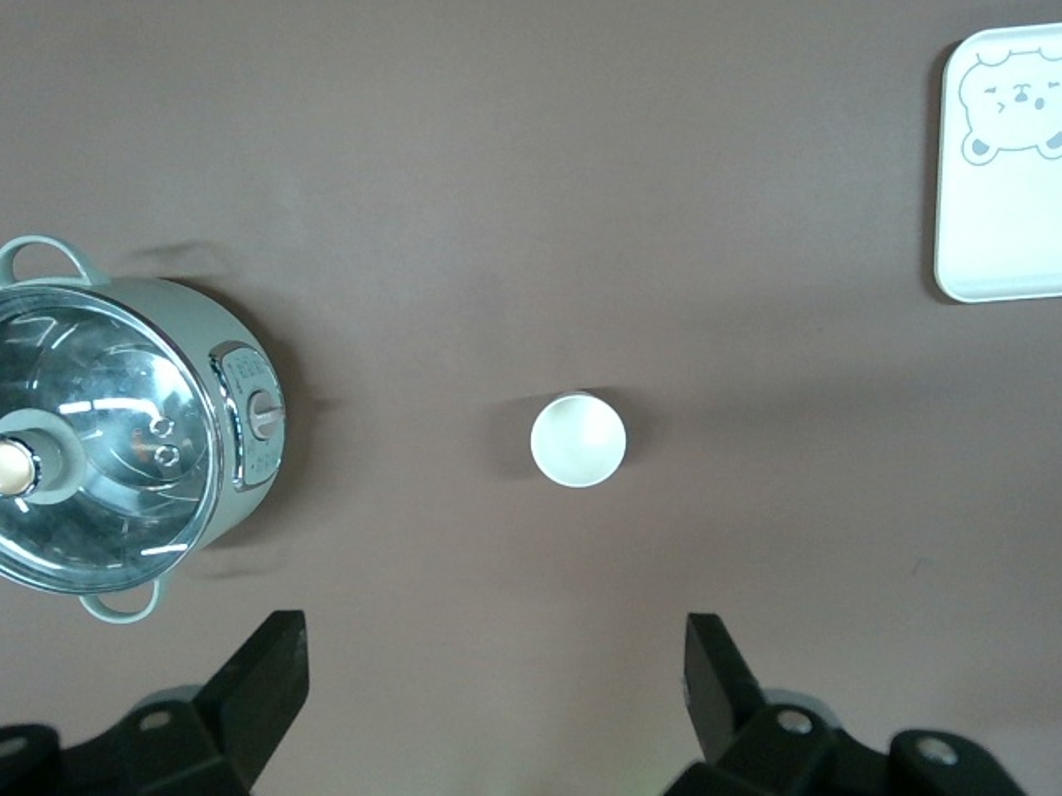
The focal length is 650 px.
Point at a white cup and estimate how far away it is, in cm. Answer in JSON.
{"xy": [576, 435], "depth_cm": 58.1}
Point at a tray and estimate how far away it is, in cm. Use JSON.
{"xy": [1001, 115], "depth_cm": 54.2}
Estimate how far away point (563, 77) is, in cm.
54.7
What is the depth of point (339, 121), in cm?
56.0
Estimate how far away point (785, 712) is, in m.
0.110
